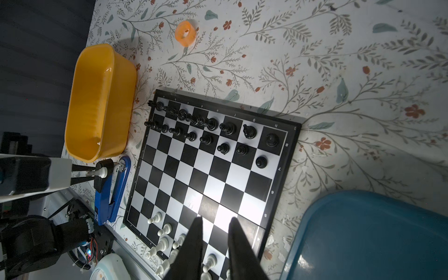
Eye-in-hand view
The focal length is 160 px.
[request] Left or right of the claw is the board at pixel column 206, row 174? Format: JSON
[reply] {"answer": "left"}
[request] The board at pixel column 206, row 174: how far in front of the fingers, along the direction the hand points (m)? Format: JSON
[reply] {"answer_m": 0.146}
